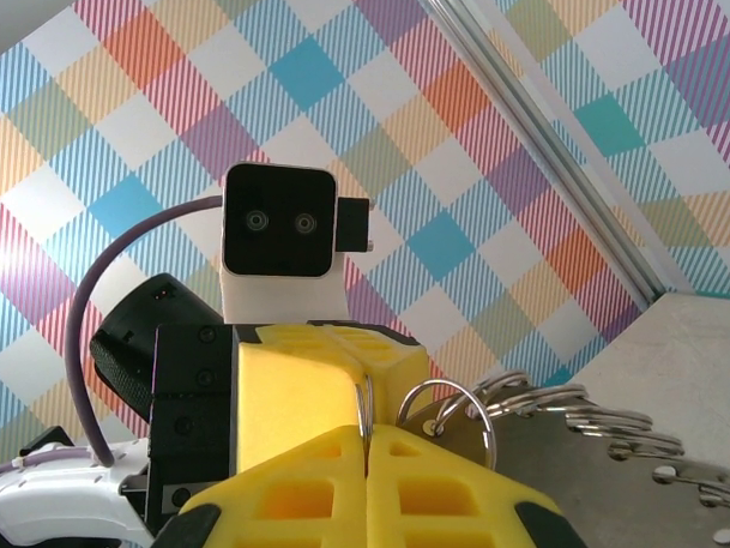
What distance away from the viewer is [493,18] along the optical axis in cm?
71.3

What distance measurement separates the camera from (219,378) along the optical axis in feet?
0.525

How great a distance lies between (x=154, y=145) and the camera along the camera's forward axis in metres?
0.709

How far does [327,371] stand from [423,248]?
2.271 feet

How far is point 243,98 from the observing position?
0.726m

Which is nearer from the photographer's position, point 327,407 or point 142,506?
point 327,407

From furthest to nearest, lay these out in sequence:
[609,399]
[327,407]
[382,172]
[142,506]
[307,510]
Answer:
[382,172] → [609,399] → [142,506] → [327,407] → [307,510]

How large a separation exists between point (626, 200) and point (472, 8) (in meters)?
0.388

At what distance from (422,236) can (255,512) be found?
28.71 inches

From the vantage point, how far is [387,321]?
775 millimetres

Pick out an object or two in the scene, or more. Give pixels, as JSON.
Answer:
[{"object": "keyring", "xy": [567, 404]}]

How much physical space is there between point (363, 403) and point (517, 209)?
769 millimetres

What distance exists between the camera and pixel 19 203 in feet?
2.246

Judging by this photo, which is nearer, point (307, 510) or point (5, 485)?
point (307, 510)

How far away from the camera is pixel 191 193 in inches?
28.35

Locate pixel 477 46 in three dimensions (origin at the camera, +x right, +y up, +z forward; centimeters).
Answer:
(18.2, 36.8, 75.9)

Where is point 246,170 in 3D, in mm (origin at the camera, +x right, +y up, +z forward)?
(-43, 37, 168)

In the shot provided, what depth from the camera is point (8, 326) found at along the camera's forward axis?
0.690 meters
